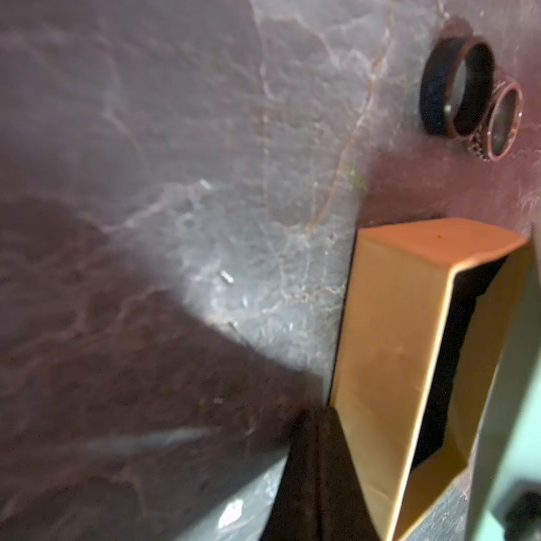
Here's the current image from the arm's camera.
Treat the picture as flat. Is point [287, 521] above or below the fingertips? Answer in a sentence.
Point [287, 521] appears below the fingertips in the picture.
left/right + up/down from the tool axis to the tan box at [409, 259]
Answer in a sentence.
To point right at the tan box at [409, 259], I need to shift 1.9 cm to the right and 4.9 cm up.
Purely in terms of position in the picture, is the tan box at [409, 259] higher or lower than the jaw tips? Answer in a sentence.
The tan box at [409, 259] is higher in the picture.
